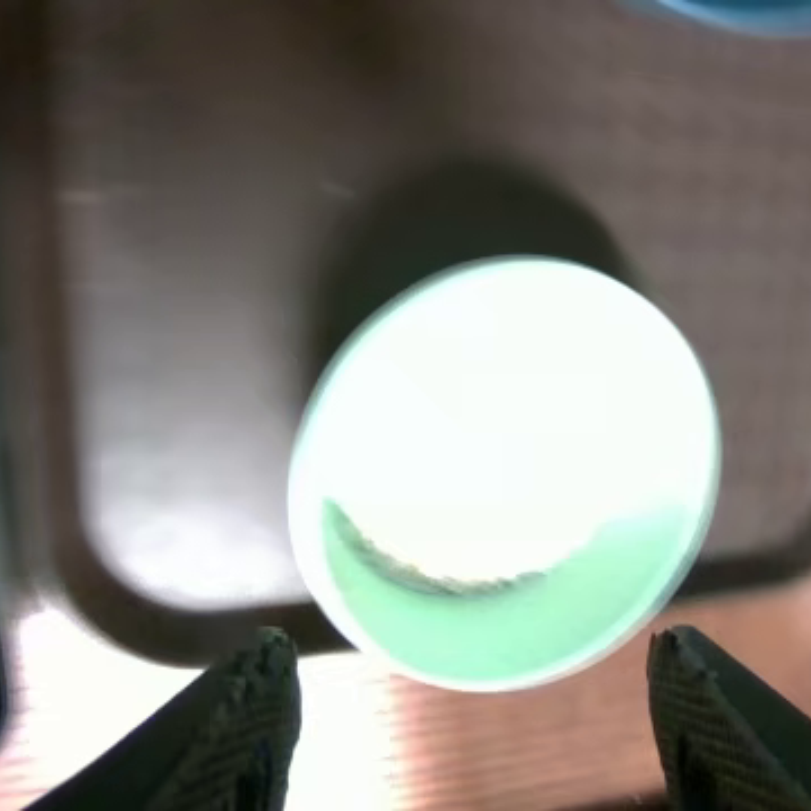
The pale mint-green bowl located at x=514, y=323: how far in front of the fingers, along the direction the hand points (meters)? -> Approx. 0.146 m.
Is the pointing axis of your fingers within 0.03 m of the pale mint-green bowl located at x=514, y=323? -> Yes.
